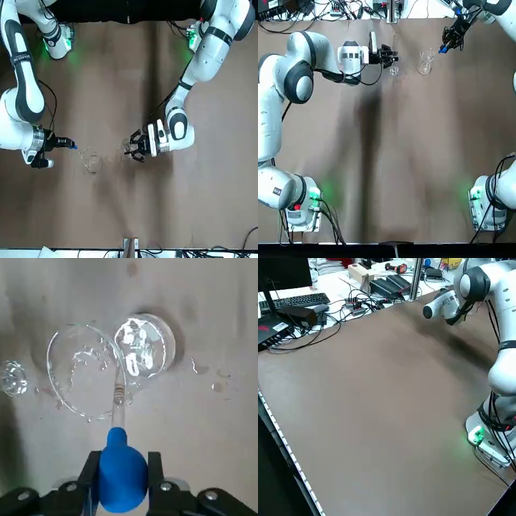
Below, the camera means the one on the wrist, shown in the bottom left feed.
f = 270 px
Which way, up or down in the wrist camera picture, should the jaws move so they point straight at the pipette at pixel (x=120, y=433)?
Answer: up
